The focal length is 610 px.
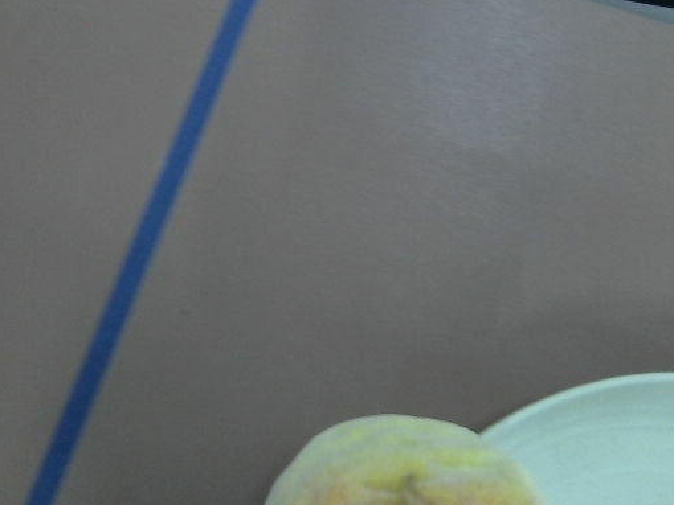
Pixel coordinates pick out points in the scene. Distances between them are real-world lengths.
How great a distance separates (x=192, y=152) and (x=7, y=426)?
0.424 ft

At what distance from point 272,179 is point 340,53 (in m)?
0.060

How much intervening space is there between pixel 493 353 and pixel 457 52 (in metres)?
0.125

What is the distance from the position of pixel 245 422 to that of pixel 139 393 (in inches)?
1.68

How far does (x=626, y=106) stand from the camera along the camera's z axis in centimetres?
24.8

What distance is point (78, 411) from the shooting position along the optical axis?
242mm

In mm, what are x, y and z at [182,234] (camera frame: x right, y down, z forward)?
(-62, -7, 246)

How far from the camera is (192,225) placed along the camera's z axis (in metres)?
0.246

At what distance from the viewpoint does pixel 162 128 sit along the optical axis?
253 millimetres

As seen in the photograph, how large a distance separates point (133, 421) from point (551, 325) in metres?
0.169

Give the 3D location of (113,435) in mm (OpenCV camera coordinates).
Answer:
(-86, 71, 240)

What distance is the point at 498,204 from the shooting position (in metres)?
0.242

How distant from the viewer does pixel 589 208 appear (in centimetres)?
24.1

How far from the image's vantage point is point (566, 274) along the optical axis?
9.55 inches

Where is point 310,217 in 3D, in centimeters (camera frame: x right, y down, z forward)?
(-1.1, -1.4, 24.5)

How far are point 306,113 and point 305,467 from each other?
137 mm

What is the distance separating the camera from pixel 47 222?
250 millimetres

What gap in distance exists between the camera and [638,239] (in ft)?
0.794
